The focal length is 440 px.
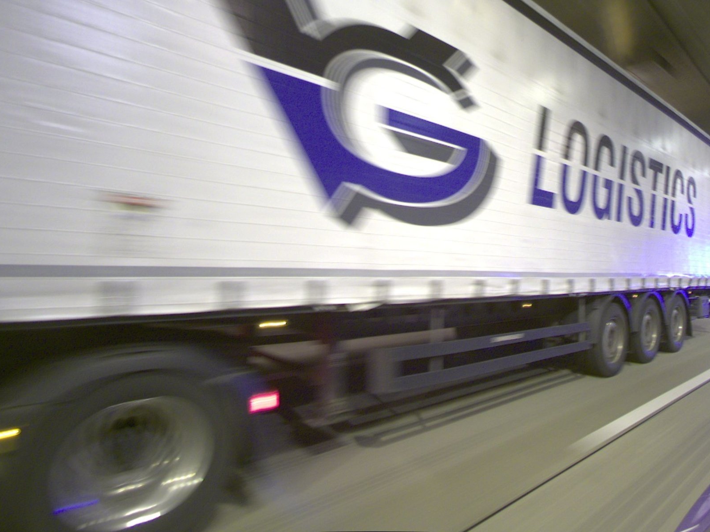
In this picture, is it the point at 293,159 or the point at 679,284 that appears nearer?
the point at 293,159

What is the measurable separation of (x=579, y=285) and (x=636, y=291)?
7.49 ft

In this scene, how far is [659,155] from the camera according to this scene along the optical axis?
6.41m

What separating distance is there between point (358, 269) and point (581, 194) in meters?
3.42

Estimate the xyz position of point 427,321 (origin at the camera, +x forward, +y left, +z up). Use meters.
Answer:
(6.88, -1.14, -0.84)

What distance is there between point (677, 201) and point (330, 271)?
6.95 meters

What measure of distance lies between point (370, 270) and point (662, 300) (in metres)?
6.21

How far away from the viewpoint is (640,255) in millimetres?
5948

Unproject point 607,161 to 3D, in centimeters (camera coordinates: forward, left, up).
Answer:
(525, -310, 124)

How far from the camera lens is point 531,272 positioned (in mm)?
4203

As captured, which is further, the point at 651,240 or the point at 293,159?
the point at 651,240

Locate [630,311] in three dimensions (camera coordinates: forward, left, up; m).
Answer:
(5.90, -3.80, -0.60)

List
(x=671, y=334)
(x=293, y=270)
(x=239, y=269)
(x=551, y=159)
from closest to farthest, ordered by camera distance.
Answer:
(x=239, y=269)
(x=293, y=270)
(x=551, y=159)
(x=671, y=334)

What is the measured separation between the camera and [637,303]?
6.31 meters

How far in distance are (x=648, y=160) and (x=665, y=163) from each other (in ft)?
2.21

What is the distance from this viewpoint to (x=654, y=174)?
6004 millimetres

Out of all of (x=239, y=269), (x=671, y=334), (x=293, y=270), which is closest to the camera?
(x=239, y=269)

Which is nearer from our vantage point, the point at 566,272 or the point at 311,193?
the point at 311,193

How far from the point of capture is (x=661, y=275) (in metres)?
6.45

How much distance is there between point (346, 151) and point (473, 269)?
4.70 feet

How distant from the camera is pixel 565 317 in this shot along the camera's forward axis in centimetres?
583

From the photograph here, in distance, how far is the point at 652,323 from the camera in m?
6.20

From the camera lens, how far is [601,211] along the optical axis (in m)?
5.25
